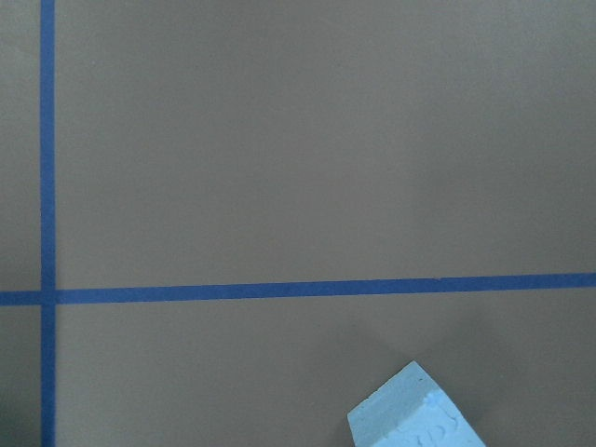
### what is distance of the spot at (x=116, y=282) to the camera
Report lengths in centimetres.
30.0cm.

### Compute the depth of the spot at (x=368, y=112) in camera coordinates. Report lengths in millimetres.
306mm.

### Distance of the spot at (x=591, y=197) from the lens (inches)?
12.1in.

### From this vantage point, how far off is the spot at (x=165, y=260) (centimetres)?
30.1cm.

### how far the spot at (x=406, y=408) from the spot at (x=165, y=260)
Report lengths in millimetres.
183mm.

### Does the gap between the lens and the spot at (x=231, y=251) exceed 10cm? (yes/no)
Yes.

